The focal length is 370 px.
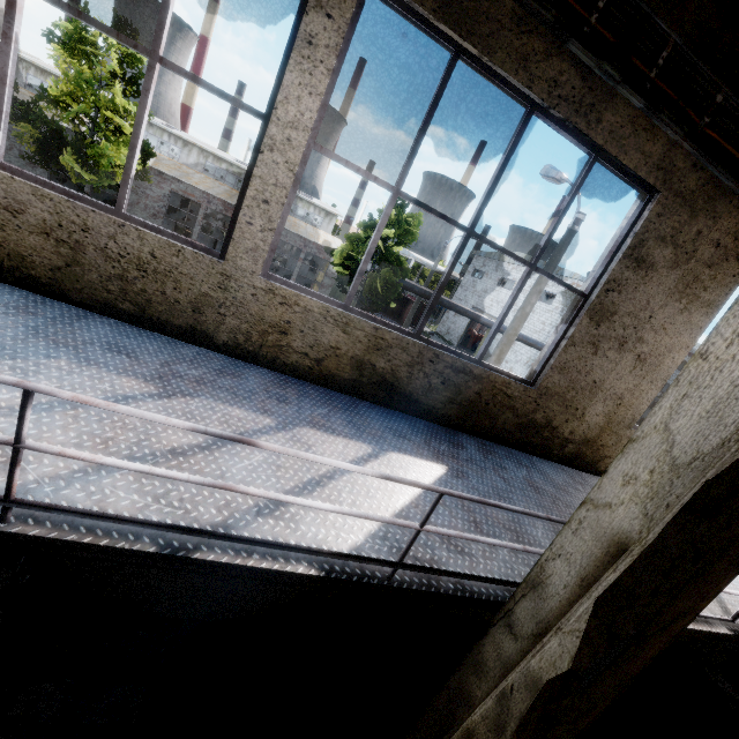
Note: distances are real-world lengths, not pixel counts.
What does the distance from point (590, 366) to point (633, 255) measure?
4.74 feet

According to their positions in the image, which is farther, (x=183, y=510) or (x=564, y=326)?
(x=564, y=326)

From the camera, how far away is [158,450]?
228 centimetres

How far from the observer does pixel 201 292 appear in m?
3.64

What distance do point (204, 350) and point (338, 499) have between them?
7.30 ft

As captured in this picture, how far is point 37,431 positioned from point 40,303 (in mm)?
1886

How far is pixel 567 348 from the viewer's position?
479cm

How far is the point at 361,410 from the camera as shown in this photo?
165 inches

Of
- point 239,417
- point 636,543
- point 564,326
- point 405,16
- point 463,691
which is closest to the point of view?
point 636,543

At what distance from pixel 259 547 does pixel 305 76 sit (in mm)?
3635

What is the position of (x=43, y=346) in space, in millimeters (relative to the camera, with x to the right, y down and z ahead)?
(-2395, -165, 2713)

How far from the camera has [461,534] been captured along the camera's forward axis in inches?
84.6

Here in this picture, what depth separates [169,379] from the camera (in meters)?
3.05

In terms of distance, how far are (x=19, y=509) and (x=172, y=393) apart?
53.3 inches

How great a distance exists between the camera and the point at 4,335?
8.65ft

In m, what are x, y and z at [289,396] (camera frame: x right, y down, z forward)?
(-0.81, 0.27, 3.71)

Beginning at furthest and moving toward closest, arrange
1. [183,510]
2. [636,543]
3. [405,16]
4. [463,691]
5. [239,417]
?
[405,16], [239,417], [463,691], [183,510], [636,543]

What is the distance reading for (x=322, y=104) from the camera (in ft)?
10.8

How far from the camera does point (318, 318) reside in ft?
13.0

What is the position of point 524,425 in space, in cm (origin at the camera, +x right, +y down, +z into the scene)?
(217, 78, 515)

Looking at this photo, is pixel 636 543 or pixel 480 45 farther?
pixel 480 45

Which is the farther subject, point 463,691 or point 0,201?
point 0,201

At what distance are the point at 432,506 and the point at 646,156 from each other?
178 inches
